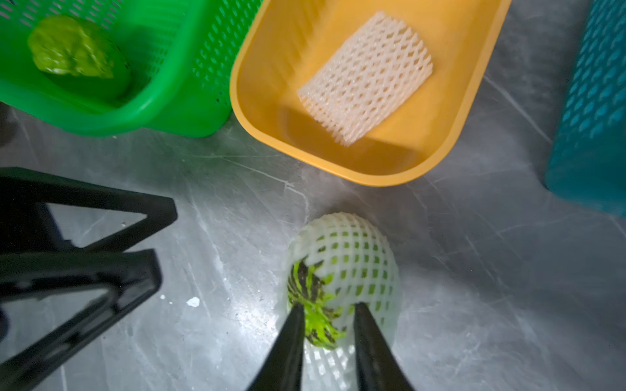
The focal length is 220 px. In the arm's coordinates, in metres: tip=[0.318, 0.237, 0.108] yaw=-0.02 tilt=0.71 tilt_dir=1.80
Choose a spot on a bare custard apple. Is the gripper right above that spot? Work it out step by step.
Bare custard apple: at (72, 47)
Where the gripper would land: (332, 302)
Error right in the image ≈ -0.254 m
Error up in the image ≈ 0.196 m
Image right, in the arm's axes = (cos(yaw), sin(yaw)) = (cos(-0.02), sin(-0.02)) = (1.000, -0.020)
Image up, in the arm's axes = (-sin(yaw), cos(yaw)) = (0.020, 1.000)
Move = error right × image right + error up × image up = -0.254 × (1.000, -0.020) + 0.196 × (0.020, 1.000) = (-0.250, 0.201) m
Goal = tip + move = (0.318, 0.237) + (-0.250, 0.201) = (0.068, 0.438) m
Distance to move = √((-0.250)² + 0.201²) = 0.321 m
Lined up (within 0.02 m)? 0.321 ≥ 0.02, so no
